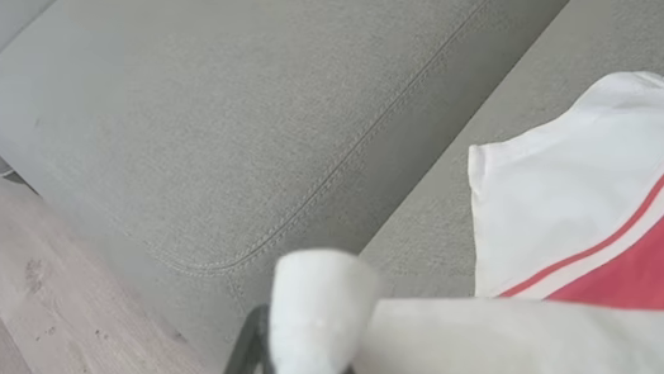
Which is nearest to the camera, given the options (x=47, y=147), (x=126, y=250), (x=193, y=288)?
(x=193, y=288)

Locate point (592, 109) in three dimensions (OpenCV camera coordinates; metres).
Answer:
(0.128, -0.037, 0.322)

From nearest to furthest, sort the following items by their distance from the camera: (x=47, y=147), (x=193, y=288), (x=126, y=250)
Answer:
(x=193, y=288)
(x=126, y=250)
(x=47, y=147)

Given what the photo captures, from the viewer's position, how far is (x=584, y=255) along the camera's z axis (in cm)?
26.4

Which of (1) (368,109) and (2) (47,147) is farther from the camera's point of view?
(2) (47,147)

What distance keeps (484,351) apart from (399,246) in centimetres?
25.8

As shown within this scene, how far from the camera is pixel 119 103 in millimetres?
708

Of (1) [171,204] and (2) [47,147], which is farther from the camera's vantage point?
(2) [47,147]

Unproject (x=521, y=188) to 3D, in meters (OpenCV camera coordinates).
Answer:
(0.094, 0.001, 0.320)

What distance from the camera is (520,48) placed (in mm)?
543

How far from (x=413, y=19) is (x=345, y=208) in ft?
0.58

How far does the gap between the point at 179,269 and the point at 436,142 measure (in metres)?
0.23

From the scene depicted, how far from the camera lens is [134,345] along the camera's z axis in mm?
971

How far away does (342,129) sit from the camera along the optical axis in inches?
19.73

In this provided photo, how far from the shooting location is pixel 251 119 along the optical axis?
545mm

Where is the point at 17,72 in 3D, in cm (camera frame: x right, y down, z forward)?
(-52.8, -19.2, 103.3)

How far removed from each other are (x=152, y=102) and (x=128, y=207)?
0.13 meters

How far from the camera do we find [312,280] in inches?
3.45

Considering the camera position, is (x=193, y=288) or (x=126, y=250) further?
(x=126, y=250)

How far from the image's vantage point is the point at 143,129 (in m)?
0.64

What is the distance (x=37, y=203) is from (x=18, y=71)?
1.964 feet

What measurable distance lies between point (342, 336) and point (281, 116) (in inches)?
17.95

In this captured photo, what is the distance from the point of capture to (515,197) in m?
0.32
